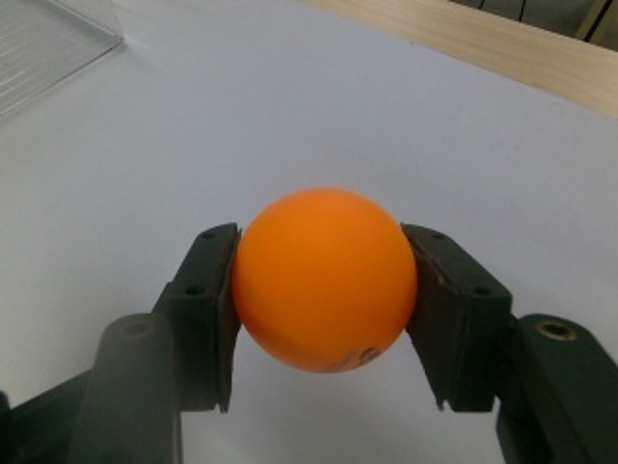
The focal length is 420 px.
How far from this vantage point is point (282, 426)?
0.490 ft

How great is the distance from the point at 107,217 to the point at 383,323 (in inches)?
6.81

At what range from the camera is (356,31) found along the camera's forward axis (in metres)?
0.291

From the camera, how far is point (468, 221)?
19.9 cm

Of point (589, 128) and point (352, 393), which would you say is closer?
point (352, 393)

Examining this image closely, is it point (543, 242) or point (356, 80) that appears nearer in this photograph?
point (543, 242)

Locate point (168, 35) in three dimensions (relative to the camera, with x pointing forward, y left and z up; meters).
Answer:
(0.295, 0.101, 0.142)

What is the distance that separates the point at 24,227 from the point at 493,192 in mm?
234

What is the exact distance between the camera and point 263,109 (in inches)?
9.76

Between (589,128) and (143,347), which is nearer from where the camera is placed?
(143,347)

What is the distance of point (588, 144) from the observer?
228 mm

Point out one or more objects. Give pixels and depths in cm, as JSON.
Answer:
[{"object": "orange ball", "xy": [327, 281], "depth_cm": 7.1}]

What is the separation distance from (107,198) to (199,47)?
13.7 cm

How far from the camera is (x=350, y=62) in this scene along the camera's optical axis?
271mm

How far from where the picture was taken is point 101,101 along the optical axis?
256 mm

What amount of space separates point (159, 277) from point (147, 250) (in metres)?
0.017

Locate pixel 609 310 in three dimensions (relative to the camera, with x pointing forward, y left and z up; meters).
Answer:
(0.174, -0.119, -0.031)

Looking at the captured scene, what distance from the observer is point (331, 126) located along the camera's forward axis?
23.9 cm
